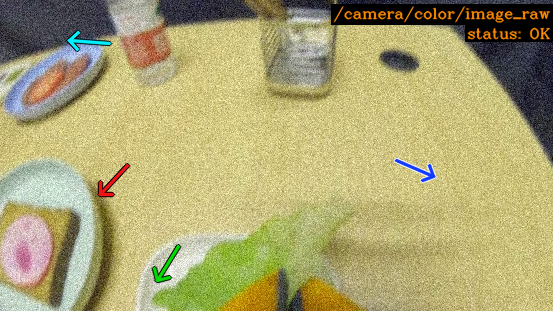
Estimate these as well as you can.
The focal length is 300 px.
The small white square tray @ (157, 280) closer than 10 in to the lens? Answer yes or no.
Yes.
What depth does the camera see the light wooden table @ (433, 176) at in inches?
9.4 in.
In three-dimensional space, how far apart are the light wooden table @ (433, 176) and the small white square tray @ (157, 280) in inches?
9.8 in.
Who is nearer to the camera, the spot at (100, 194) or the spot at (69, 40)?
The spot at (100, 194).
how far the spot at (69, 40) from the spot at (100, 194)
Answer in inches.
25.9 in.
